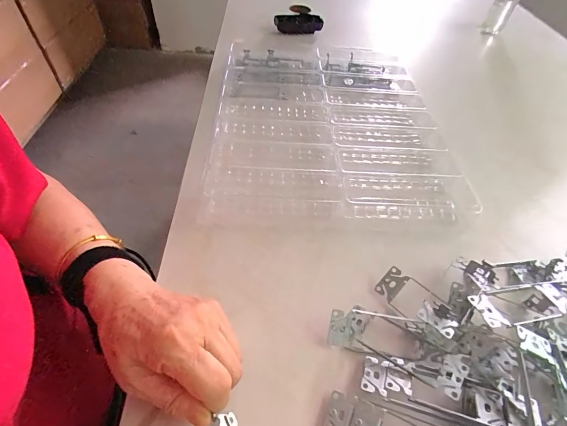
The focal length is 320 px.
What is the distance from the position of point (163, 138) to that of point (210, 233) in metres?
1.479

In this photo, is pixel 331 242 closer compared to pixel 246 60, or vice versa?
pixel 331 242

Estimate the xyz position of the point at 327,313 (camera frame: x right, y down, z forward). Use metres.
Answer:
(0.045, 0.101, 0.319)

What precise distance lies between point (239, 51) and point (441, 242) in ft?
1.635

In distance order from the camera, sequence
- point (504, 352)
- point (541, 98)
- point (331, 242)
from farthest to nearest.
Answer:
1. point (541, 98)
2. point (331, 242)
3. point (504, 352)

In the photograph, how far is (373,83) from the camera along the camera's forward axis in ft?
1.872

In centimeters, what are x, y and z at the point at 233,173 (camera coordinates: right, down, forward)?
(-6.6, -5.3, 42.3)

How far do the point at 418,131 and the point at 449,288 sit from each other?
263 mm

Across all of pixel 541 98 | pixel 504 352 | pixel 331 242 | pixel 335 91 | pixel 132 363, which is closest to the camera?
pixel 132 363

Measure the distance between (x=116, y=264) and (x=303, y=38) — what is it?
1.985 ft

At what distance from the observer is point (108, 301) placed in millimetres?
255

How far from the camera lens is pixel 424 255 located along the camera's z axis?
365mm

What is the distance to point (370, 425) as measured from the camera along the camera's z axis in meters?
0.241

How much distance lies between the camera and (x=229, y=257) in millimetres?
348

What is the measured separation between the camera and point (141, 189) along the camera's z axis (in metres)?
1.563

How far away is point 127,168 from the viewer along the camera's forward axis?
1.580 m

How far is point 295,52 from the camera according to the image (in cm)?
65.9

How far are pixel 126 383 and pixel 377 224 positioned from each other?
303mm

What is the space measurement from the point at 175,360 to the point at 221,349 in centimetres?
3.6

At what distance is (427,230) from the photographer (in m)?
0.391

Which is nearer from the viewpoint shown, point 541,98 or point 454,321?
point 454,321

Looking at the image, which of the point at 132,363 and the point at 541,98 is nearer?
the point at 132,363

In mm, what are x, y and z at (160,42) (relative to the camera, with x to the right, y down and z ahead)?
(-780, -1084, 2010)
